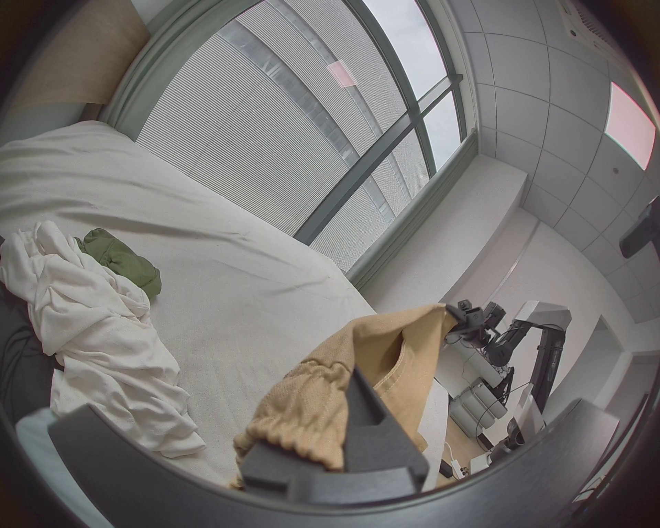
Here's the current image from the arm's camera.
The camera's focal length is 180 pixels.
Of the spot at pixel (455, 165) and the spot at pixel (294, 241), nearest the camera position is the spot at pixel (294, 241).
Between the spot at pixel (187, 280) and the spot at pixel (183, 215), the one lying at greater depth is the spot at pixel (183, 215).
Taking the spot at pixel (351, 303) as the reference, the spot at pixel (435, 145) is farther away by fifty-nine centimetres.
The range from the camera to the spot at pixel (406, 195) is one hundred eighty centimetres.
